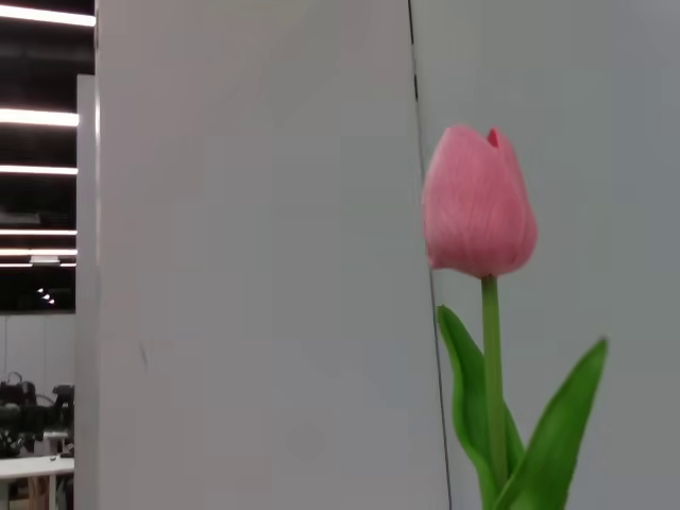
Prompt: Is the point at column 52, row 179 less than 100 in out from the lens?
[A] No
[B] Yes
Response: A

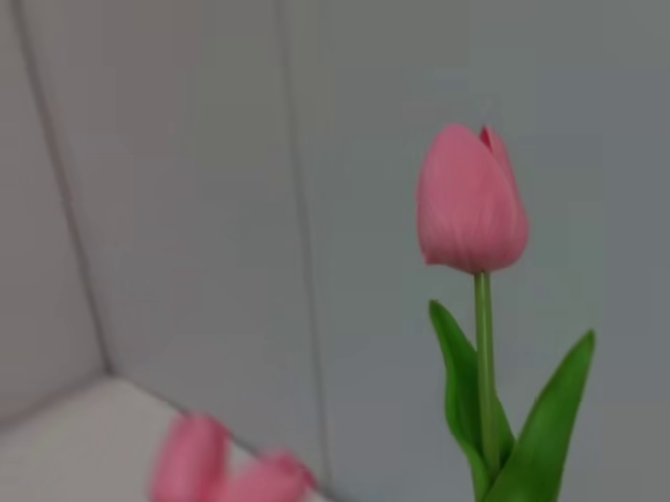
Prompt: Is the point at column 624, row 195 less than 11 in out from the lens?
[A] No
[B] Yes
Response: A

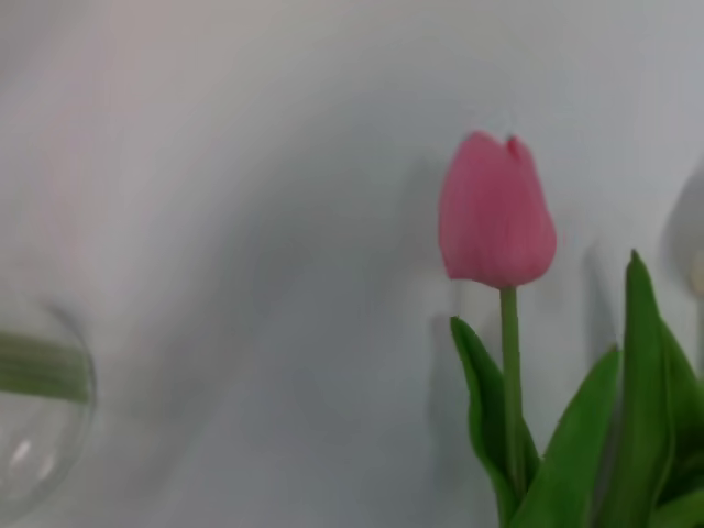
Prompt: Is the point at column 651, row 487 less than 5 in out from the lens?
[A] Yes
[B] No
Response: B

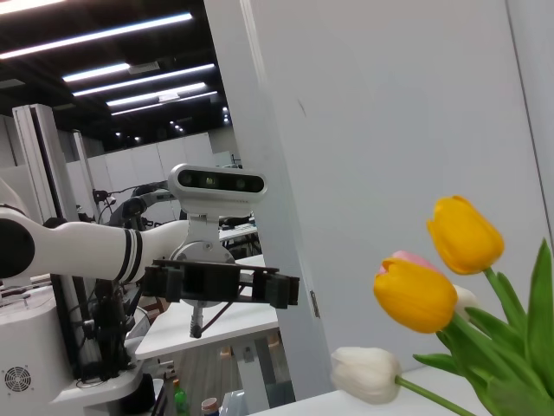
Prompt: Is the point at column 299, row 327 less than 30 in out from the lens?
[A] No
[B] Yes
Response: A

